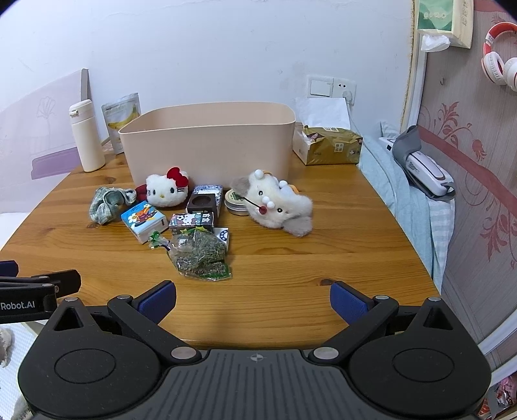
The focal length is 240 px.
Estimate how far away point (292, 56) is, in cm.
62.0
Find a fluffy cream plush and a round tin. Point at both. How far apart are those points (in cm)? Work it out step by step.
Fluffy cream plush: pixel (276, 204), depth ≈ 29.5 cm
Round tin: pixel (236, 202), depth ≈ 33.4 cm
Gap across the image ≈ 5.3 cm
Depth gap = 33.4 - 29.5 = 3.9 cm
Total distance = √(gap across the image² + depth gap²) = √(5.3² + 3.9²) = 6.6 cm
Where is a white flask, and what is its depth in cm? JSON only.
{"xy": [86, 136], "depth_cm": 43.2}
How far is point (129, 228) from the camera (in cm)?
31.1
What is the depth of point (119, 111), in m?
0.516
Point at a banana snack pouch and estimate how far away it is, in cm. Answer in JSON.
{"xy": [123, 118], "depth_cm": 53.3}
